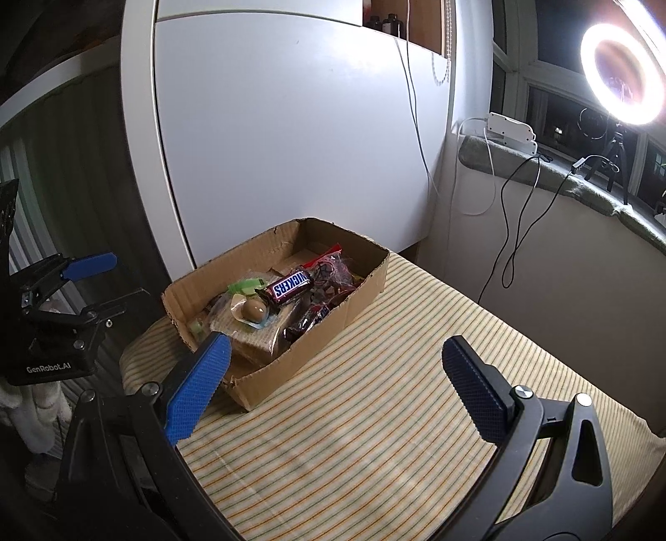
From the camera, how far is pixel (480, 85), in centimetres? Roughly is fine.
From where the picture was taken, pixel (480, 85) is about 55cm away.

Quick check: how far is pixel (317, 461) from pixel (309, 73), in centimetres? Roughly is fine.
Measured point to point, pixel (317, 461) and pixel (309, 73) are 46cm apart.

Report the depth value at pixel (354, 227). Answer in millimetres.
From the viewpoint of this photo, pixel (354, 227) is 518mm away.

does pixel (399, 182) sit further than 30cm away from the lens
yes

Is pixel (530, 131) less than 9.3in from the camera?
no

